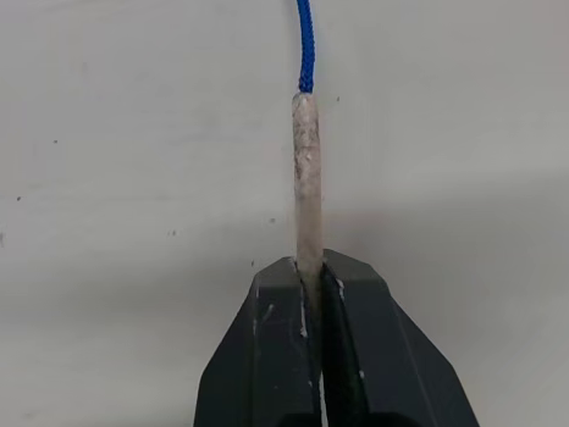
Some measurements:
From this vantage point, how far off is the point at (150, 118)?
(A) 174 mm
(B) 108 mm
(B) 108 mm
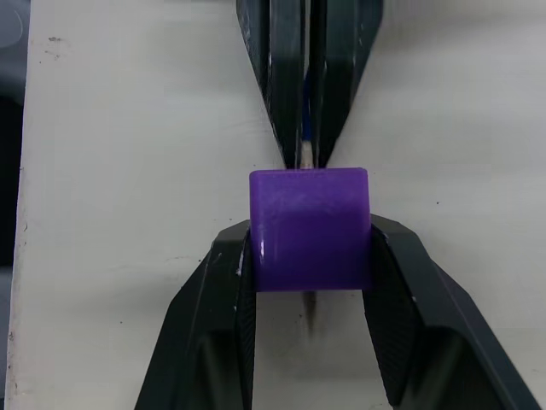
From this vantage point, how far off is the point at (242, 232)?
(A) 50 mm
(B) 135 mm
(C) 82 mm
(C) 82 mm
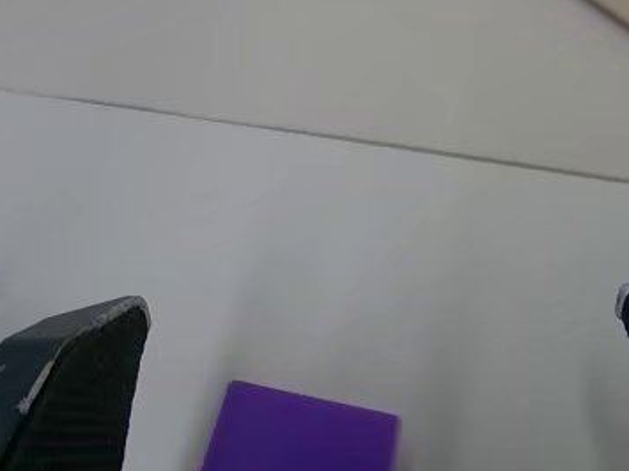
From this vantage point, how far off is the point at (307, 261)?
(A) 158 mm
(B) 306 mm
(A) 158 mm
